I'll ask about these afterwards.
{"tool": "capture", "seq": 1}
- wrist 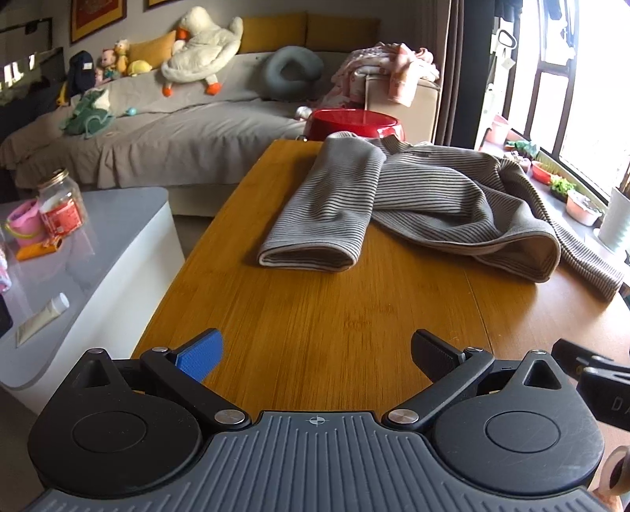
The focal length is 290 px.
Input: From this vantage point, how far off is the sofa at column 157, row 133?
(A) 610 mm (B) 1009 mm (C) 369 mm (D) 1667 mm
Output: (B) 1009 mm
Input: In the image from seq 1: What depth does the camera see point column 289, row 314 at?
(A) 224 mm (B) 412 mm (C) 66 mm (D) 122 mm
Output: (A) 224 mm
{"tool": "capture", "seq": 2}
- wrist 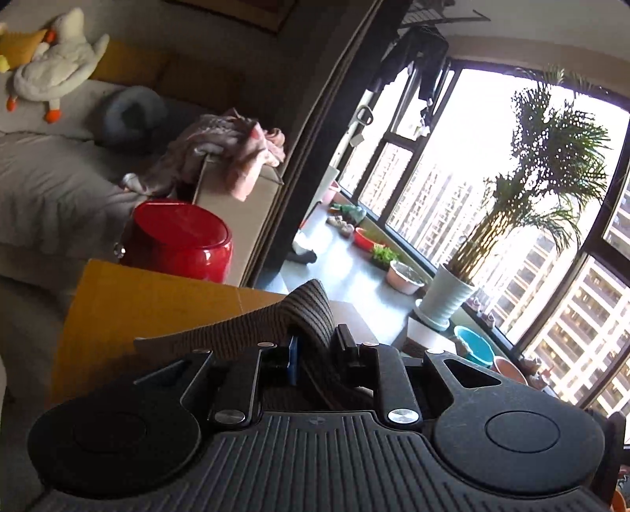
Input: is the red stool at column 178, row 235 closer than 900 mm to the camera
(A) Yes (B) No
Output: (A) Yes
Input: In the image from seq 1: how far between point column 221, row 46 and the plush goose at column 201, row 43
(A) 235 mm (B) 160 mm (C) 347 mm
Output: (B) 160 mm
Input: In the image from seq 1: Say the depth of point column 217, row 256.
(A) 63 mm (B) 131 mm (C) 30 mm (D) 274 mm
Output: (D) 274 mm
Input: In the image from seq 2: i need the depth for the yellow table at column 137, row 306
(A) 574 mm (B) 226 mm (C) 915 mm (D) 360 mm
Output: (D) 360 mm
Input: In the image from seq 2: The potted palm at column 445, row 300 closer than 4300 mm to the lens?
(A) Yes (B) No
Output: (A) Yes
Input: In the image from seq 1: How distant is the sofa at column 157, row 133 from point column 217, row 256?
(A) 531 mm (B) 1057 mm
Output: (B) 1057 mm
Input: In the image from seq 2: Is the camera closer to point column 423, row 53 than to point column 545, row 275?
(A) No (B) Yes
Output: (A) No
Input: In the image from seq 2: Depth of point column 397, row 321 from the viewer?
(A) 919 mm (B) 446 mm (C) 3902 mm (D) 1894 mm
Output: (D) 1894 mm
